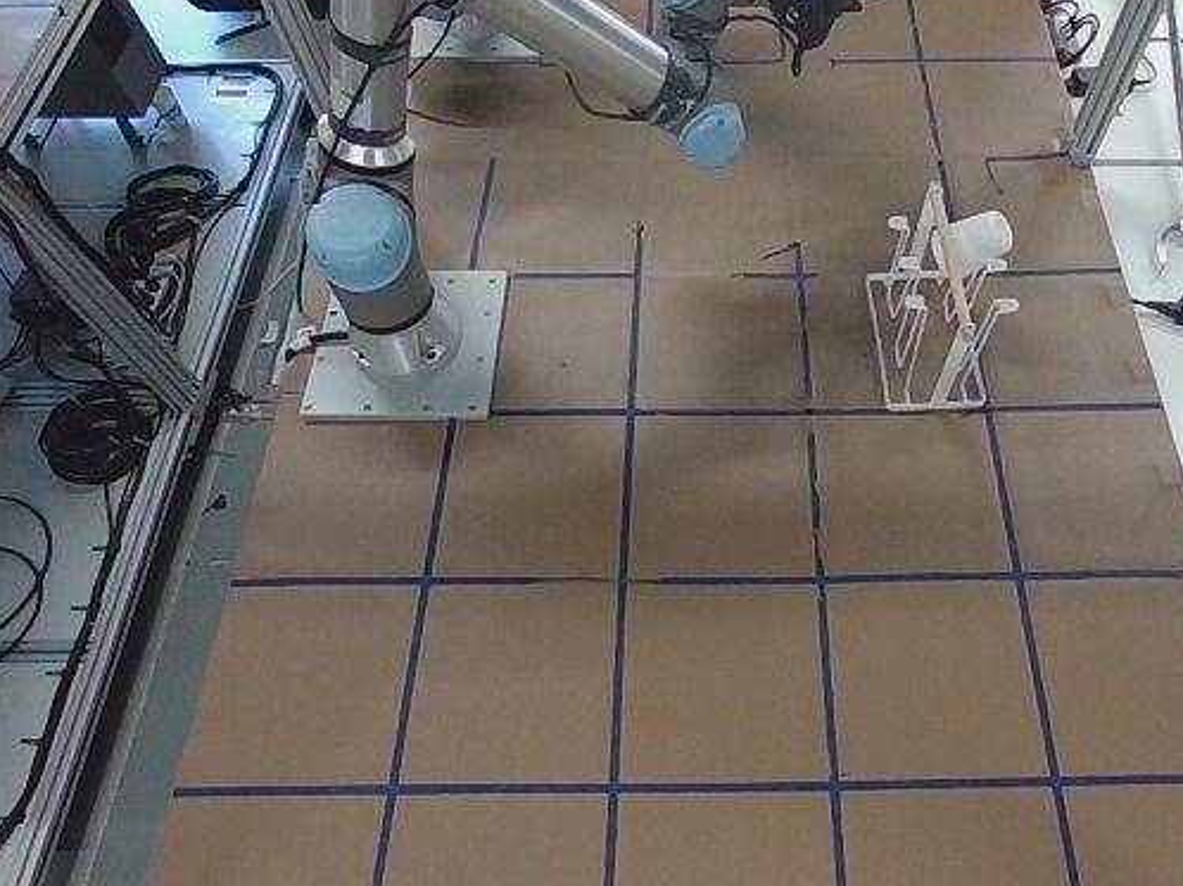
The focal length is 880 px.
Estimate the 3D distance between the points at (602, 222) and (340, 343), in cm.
42.3
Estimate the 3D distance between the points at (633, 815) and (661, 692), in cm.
13.4
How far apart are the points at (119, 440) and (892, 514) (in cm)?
170.8
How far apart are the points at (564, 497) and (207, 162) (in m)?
1.881
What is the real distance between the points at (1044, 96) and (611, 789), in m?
1.298
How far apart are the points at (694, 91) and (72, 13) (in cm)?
138.0
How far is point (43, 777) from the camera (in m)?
1.577
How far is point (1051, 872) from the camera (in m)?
0.898
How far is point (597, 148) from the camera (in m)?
1.438
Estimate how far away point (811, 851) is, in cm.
91.0
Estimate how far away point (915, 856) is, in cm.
90.9
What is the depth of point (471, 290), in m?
1.270
